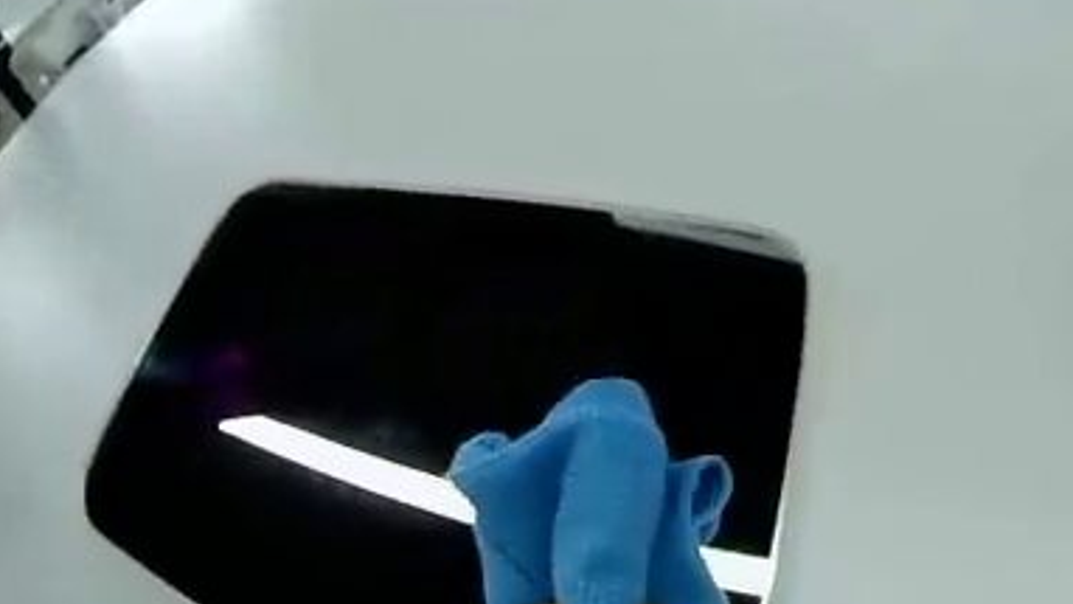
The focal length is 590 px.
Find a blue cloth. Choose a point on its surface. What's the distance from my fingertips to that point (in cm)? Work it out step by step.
Where the fingertips would meet: at (618, 589), depth ≈ 12.8 cm
Blue cloth: at (596, 490), depth ≈ 10.8 cm
Forward = object depth − fingertip depth = 10.8 − 12.8 = -2.0 cm
Right of the fingertips ≈ -0.6 cm
Down from the fingertips ≈ -2.9 cm
Distance = √(forward² + right² + down²) = √((-2.0)² + (-0.6)² + (-2.9)²) = 3.6 cm
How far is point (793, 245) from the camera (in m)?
0.172
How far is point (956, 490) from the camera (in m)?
0.131
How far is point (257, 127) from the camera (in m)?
0.264
